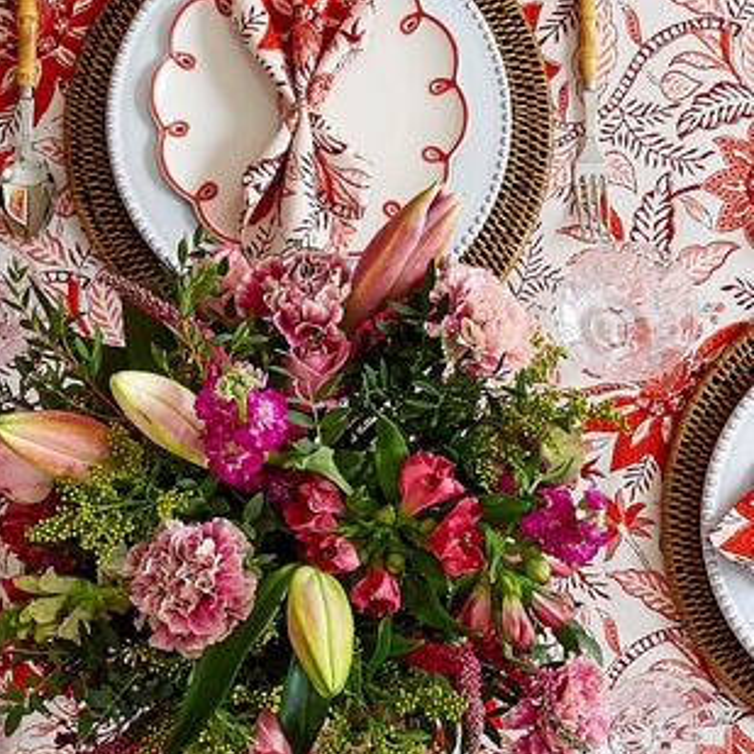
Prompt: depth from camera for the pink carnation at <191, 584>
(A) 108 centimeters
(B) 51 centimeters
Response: A

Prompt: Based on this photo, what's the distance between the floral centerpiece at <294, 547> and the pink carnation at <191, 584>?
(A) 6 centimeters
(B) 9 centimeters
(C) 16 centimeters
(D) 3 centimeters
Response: B

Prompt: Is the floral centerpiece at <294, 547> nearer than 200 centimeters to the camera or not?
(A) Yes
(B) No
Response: A

